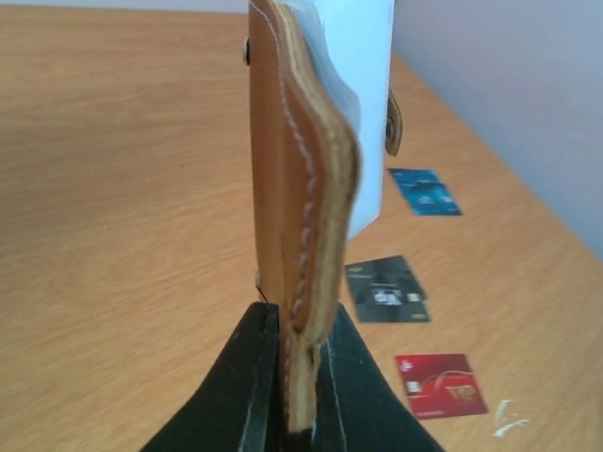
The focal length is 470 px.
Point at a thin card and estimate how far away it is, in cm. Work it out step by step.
Position in the image: (438, 381)
Endpoints: (438, 355), (444, 416)
Size in the image = sqrt((444 - 438)**2 + (416 - 355)**2) = 61 px
Physical size ~ 5.2 cm
Depth = focal length * physical size / size in the image = 470 * 5.2 / 61 = 40.1 cm
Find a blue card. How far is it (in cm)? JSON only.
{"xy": [428, 196], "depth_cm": 60.5}
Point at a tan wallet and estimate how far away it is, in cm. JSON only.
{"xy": [305, 156], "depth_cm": 6.7}
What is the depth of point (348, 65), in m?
0.14
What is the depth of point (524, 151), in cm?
76.8
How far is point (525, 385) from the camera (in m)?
0.45
